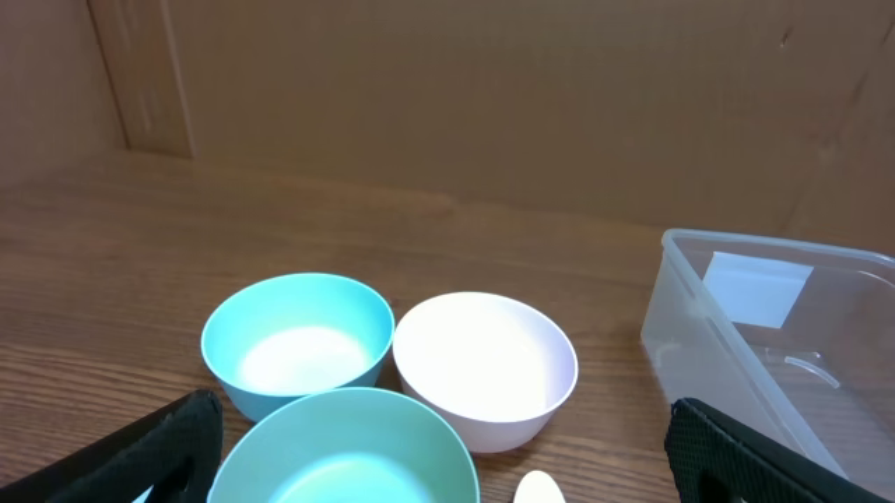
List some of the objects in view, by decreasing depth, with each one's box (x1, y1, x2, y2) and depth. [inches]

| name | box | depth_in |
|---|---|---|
| clear plastic bin | [642, 229, 895, 500] | 15.3 |
| light blue bowl | [201, 272, 394, 422] | 13.3 |
| white bowl | [393, 292, 579, 453] | 13.3 |
| mint green bowl | [208, 387, 480, 503] | 10.0 |

